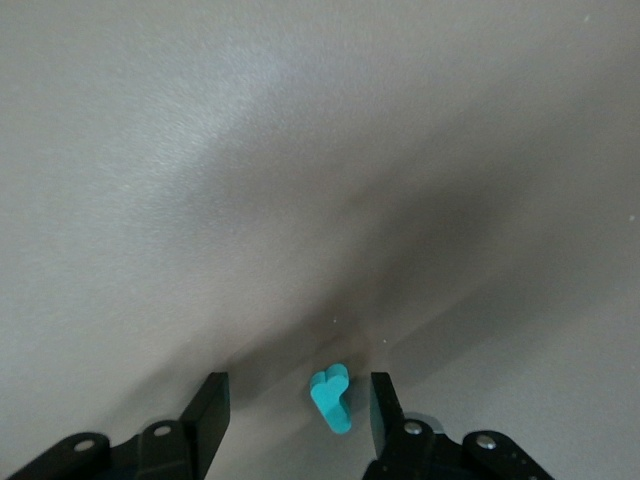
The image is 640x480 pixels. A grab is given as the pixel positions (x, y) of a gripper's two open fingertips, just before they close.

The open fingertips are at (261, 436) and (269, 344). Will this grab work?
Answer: No

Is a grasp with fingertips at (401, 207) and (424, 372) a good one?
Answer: No

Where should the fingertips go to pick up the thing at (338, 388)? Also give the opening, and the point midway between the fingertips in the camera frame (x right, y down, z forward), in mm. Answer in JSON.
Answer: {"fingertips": [[297, 419], [369, 359]], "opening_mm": 40, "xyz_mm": [4, 60, 159]}

